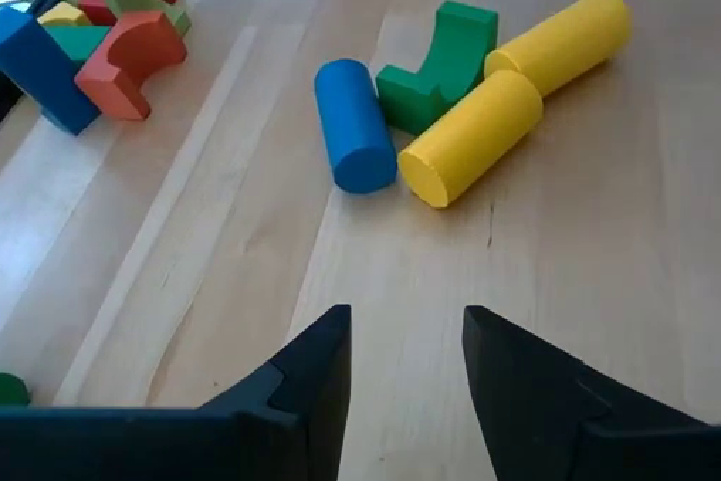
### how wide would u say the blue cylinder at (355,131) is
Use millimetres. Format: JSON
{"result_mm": 27}

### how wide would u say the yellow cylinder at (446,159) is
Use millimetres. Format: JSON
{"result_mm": 28}

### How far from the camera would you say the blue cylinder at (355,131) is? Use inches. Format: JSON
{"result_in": 7.6}

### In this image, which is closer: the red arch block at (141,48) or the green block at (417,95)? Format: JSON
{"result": "green block"}

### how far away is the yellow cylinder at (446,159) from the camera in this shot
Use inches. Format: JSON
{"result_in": 7.1}

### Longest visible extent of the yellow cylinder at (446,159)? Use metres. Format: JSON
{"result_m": 0.066}

